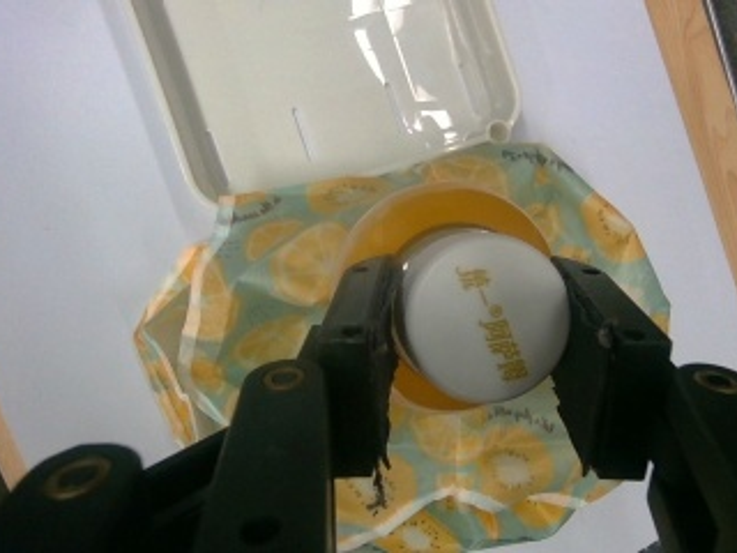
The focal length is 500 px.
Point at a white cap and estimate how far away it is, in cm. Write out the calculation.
Pixel: (484, 312)
Opposite edges: (482, 231), (482, 402)
Size in pixels = 402 - 231 = 171 px
True size ≈ 3.1 cm
Distance = focal length · true size / size in pixels = 500 · 3.1 / 171 = 9.1 cm
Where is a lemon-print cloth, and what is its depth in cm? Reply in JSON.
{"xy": [487, 480], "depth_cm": 26.7}
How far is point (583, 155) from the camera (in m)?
0.37
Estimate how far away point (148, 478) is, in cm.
6.2
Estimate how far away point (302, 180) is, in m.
0.32
